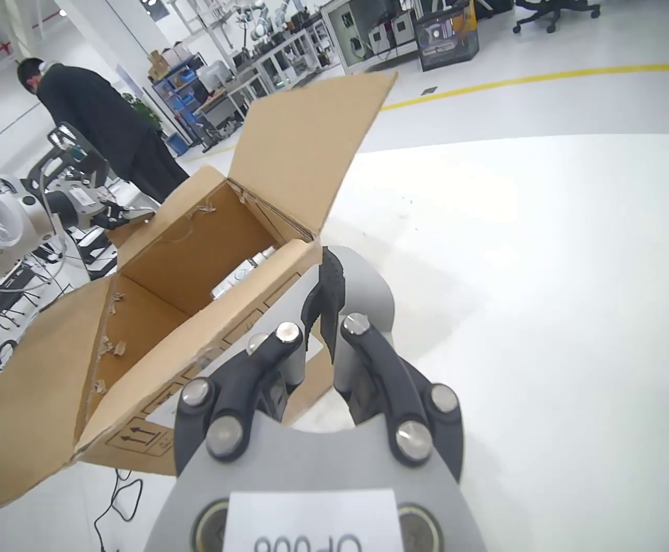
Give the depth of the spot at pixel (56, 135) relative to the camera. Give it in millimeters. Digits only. 299
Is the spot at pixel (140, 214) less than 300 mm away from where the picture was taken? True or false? false
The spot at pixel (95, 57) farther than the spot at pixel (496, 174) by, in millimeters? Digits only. 4239
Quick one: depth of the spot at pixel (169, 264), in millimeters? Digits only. 392
